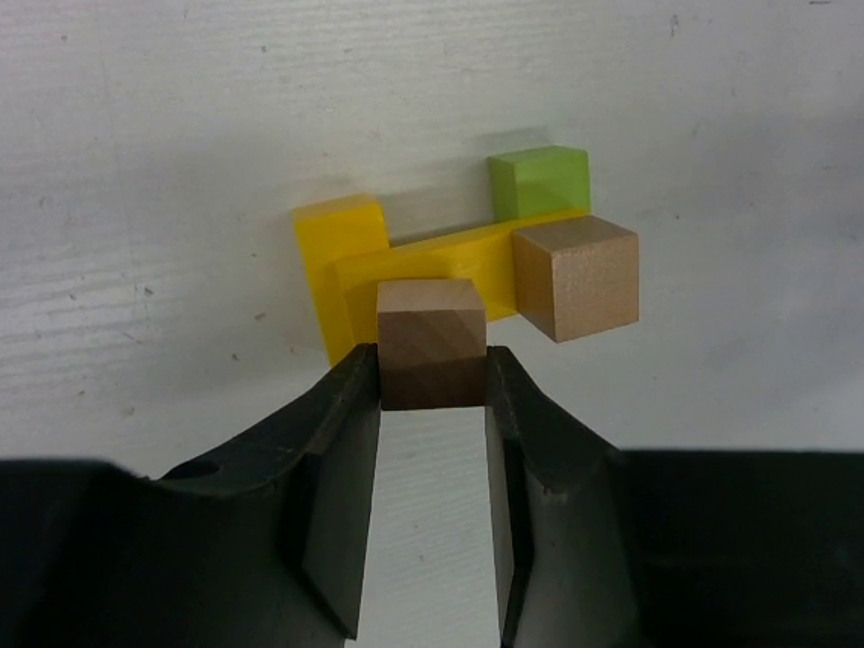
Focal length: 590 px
For the plain brown block at (431, 322), the width is one inch.
Comparing how far the plain brown block at (431, 322) and the yellow block at (348, 225) are from the camera, the nearer is the plain brown block.
